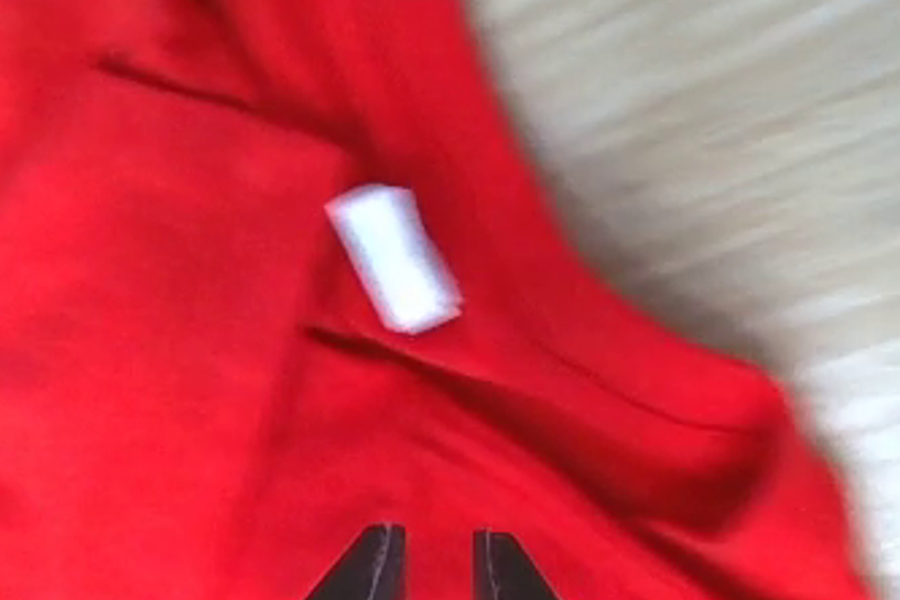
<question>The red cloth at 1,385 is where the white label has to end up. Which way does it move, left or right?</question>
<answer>Left.</answer>
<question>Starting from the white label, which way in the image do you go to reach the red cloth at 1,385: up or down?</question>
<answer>Down.</answer>
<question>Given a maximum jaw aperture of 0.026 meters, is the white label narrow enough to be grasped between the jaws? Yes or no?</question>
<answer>Yes.</answer>
